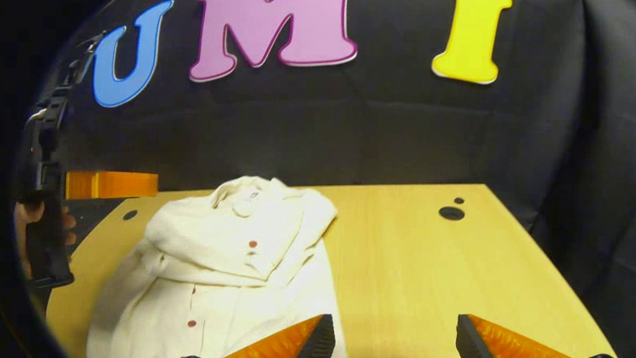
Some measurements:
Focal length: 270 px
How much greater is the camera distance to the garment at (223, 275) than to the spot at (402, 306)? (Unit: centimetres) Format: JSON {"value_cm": 7.1}
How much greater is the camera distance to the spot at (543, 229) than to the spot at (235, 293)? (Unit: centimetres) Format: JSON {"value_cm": 22.4}
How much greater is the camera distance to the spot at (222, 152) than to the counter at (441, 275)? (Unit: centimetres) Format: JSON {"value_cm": 31.9}
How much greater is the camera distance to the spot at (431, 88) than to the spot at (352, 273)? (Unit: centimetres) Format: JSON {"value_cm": 14.0}
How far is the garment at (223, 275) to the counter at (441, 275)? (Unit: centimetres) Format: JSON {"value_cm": 31.2}
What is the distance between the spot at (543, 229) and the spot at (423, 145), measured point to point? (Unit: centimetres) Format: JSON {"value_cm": 49.4}
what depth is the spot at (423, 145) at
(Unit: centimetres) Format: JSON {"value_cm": 54.9}
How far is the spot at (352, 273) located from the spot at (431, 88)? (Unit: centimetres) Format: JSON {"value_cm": 43.6}
